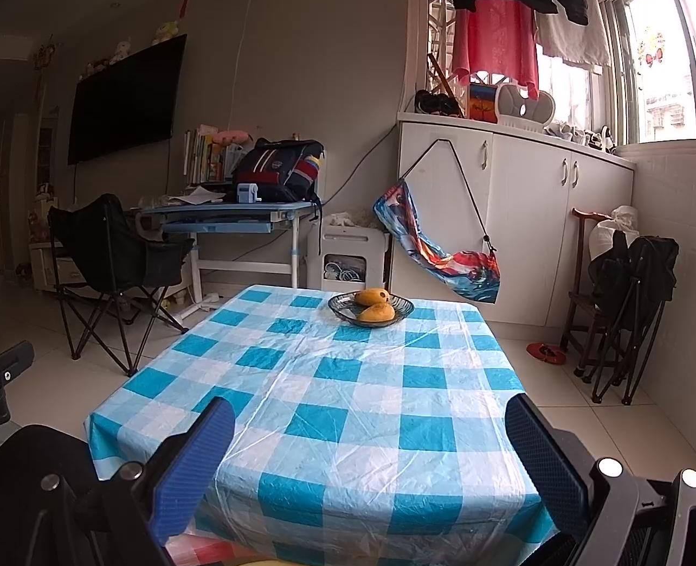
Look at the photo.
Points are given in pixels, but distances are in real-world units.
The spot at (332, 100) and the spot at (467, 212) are 0.9 m apart.
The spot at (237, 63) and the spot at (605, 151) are 2.1 m apart.
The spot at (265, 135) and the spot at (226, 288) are 0.9 m apart.
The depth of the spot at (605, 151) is 1.3 m.
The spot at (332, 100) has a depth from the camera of 1.6 m.
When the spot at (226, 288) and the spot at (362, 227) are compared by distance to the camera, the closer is the spot at (362, 227).
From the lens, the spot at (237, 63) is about 1.5 m away.
